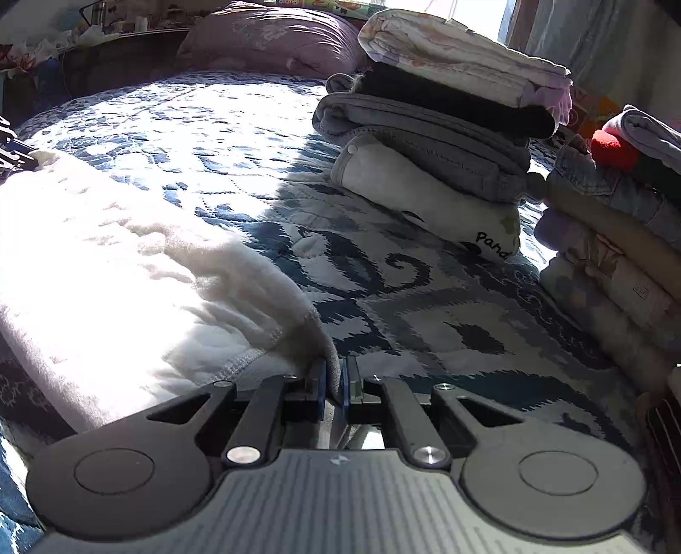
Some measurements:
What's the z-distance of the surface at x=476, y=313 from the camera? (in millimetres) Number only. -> 225
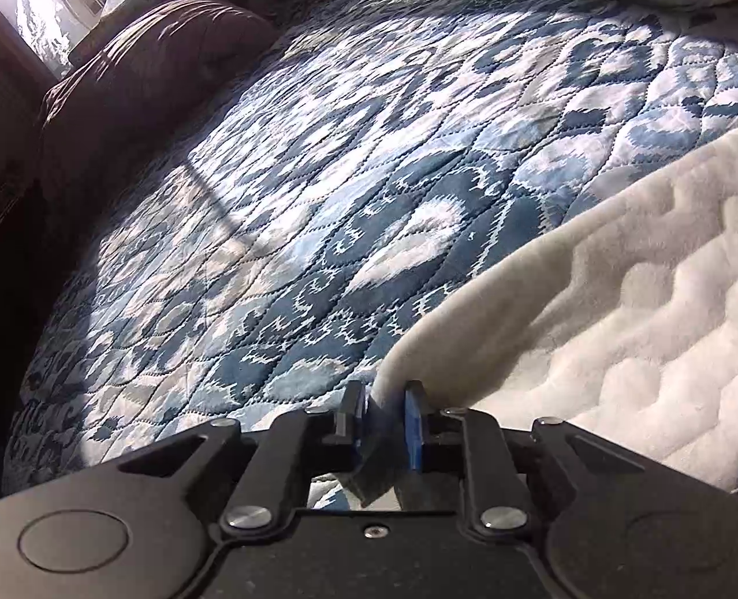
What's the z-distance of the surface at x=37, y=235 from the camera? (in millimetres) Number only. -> 1035
